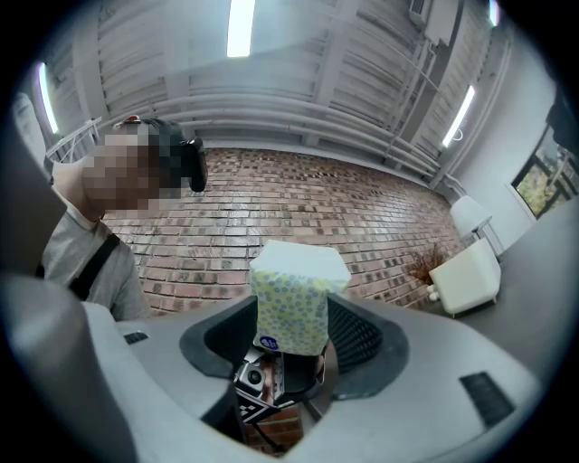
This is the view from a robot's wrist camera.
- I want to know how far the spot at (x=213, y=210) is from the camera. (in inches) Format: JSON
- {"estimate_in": 25.1}
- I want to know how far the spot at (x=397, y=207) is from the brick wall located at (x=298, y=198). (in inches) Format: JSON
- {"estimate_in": 37.0}
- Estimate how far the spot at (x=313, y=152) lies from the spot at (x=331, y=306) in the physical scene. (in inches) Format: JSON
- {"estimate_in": 58.2}
